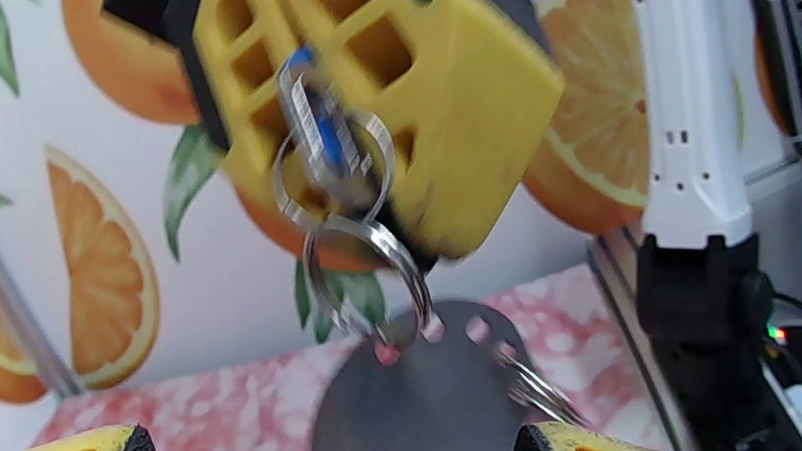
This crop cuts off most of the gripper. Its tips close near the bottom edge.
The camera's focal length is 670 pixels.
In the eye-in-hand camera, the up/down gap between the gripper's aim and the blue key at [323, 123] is 4 centimetres up.
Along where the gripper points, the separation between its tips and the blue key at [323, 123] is 3 centimetres.
